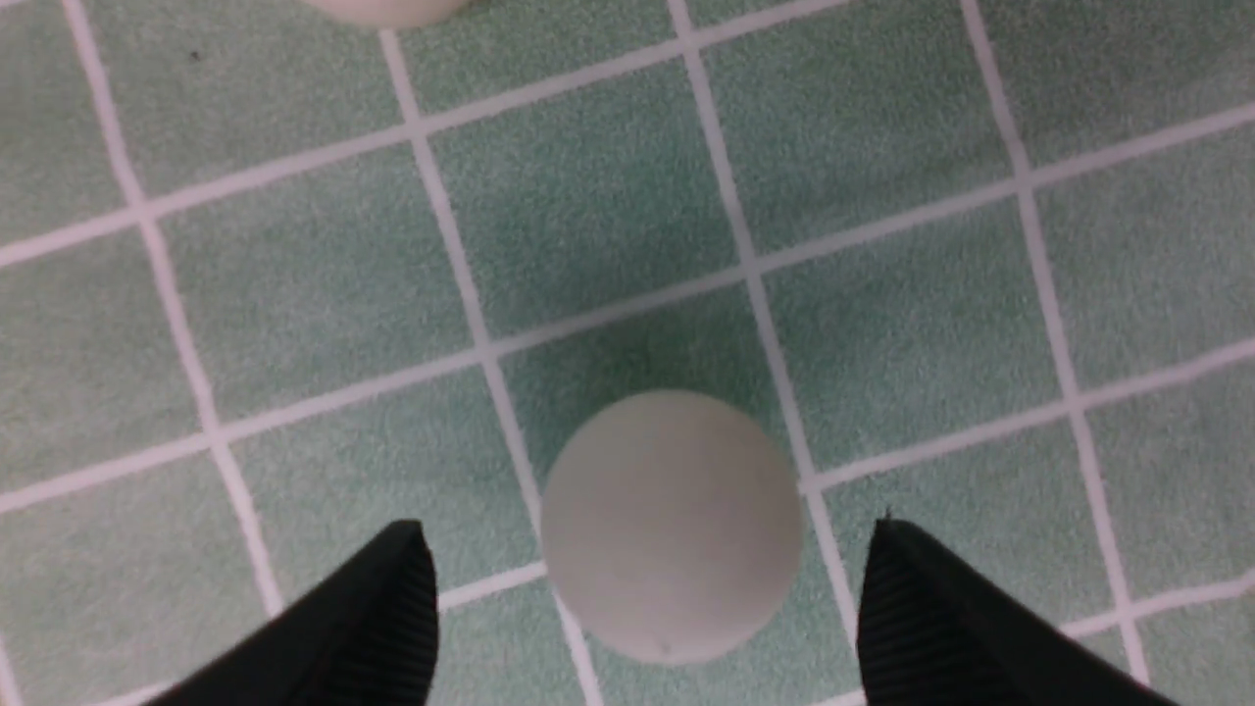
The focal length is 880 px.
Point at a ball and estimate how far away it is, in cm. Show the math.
Position in the image: (673, 503)
Edges: (672, 391), (672, 664)
Apparent size = 664 - 391 = 273 px
True size: about 4.2 cm
Distance from the camera = focal length * true size / apparent size = 880 * 4.2 / 273 = 13.5 cm
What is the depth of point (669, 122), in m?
0.15
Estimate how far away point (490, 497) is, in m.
0.15
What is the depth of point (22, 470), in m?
0.15
